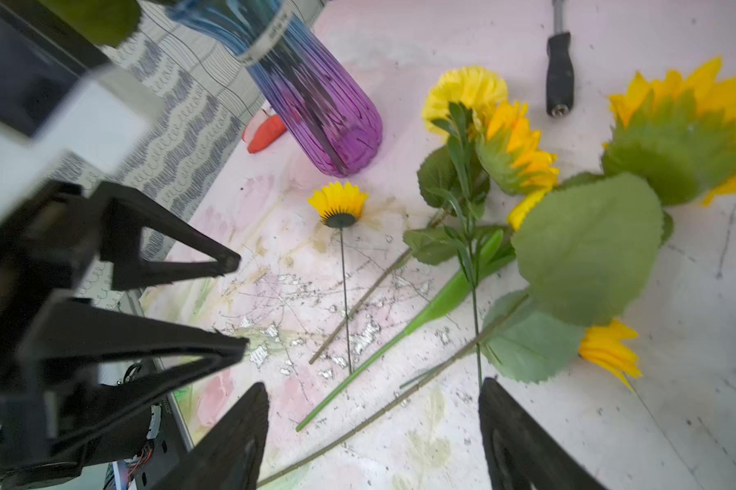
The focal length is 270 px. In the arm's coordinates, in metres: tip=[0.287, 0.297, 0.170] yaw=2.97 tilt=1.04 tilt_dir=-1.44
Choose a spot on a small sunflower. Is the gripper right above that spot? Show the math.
Small sunflower: at (339, 201)
Where the gripper would land: (460, 400)
Offset right in the image ≈ -0.095 m
Offset up in the image ≈ 0.178 m
Image right, in the arm's axes = (cos(yaw), sin(yaw)) = (cos(2.97), sin(2.97)) = (-0.985, 0.171)
Image up, in the arm's axes = (-sin(yaw), cos(yaw)) = (-0.171, -0.985)
Move = offset right · image right + offset up · image up = -0.095 · (-0.985, 0.171) + 0.178 · (-0.171, -0.985) = (0.063, -0.192) m
Target = tip + move = (0.287, 0.297) + (0.063, -0.192) = (0.350, 0.105) m
Length of the move = √(0.063² + (-0.192)²) = 0.202 m
Lined up (within 0.02 m)? 0.202 ≥ 0.02, so no
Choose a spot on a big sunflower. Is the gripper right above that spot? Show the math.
Big sunflower: at (688, 140)
Where the gripper would land: (460, 400)
Offset right in the image ≈ 0.155 m
Offset up in the image ≈ 0.118 m
Image right, in the arm's axes = (cos(yaw), sin(yaw)) = (cos(2.97), sin(2.97)) = (-0.985, 0.171)
Image up, in the arm's axes = (-sin(yaw), cos(yaw)) = (-0.171, -0.985)
Move = offset right · image right + offset up · image up = 0.155 · (-0.985, 0.171) + 0.118 · (-0.171, -0.985) = (-0.173, -0.090) m
Target = tip + move = (0.287, 0.297) + (-0.173, -0.090) = (0.114, 0.207) m
Length of the move = √((-0.173)² + (-0.090)²) = 0.195 m
Lined up (within 0.02 m)? 0.195 ≥ 0.02, so no
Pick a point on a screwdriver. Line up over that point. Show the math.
Screwdriver: at (559, 85)
Where the gripper would land: (460, 400)
Offset right in the image ≈ 0.129 m
Offset up in the image ≈ 0.233 m
Image right, in the arm's axes = (cos(yaw), sin(yaw)) = (cos(2.97), sin(2.97)) = (-0.985, 0.171)
Image up, in the arm's axes = (-sin(yaw), cos(yaw)) = (-0.171, -0.985)
Move = offset right · image right + offset up · image up = 0.129 · (-0.985, 0.171) + 0.233 · (-0.171, -0.985) = (-0.167, -0.207) m
Target = tip + move = (0.287, 0.297) + (-0.167, -0.207) = (0.120, 0.090) m
Length of the move = √((-0.167)² + (-0.207)²) = 0.266 m
Lined up to begin with (within 0.02 m)? 0.266 ≥ 0.02, so no
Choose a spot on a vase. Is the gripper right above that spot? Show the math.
Vase: at (325, 109)
Where the gripper would land: (460, 400)
Offset right in the image ≈ -0.081 m
Offset up in the image ≈ 0.248 m
Image right, in the arm's axes = (cos(yaw), sin(yaw)) = (cos(2.97), sin(2.97)) = (-0.985, 0.171)
Image up, in the arm's axes = (-sin(yaw), cos(yaw)) = (-0.171, -0.985)
Move = offset right · image right + offset up · image up = -0.081 · (-0.985, 0.171) + 0.248 · (-0.171, -0.985) = (0.037, -0.258) m
Target = tip + move = (0.287, 0.297) + (0.037, -0.258) = (0.324, 0.039) m
Length of the move = √(0.037² + (-0.258)²) = 0.261 m
Lined up (within 0.02 m)? 0.261 ≥ 0.02, so no
